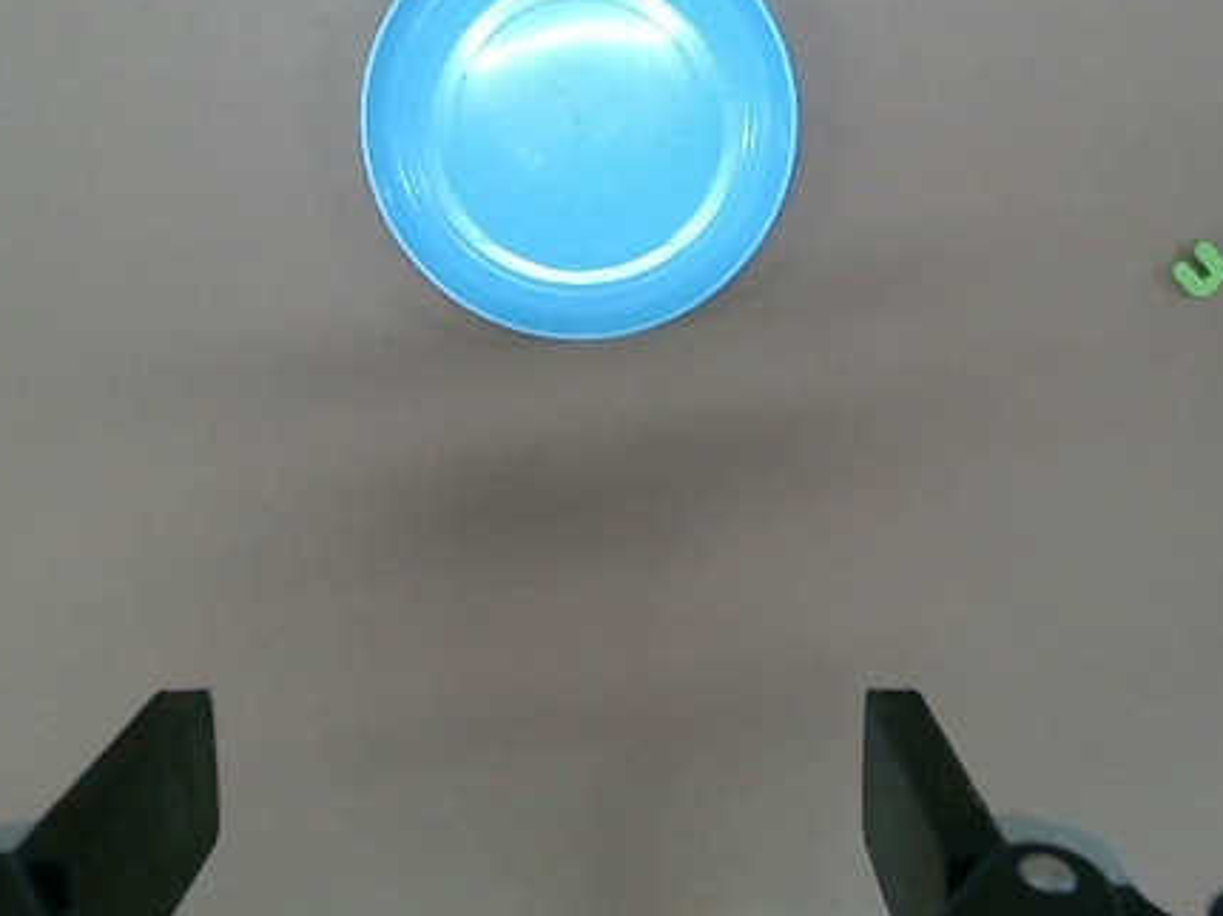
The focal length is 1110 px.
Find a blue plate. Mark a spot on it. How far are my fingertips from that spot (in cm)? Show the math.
Where the fingertips would meet: pixel (542, 713), depth ~ 16.4 cm
Blue plate: pixel (581, 106), depth ~ 51.4 cm
Ahead = object depth - fingertip depth = 51.4 - 16.4 = 35.0 cm
Right of the fingertips ~ -0.4 cm
Down from the fingertips ~ -15.1 cm
Distance = sqrt(ahead**2 + right**2 + down**2) = sqrt(35.0**2 + (-0.4)**2 + (-15.1)**2) = 38.1 cm
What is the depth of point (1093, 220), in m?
0.54
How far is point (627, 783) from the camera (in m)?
0.58
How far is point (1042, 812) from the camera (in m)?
0.60
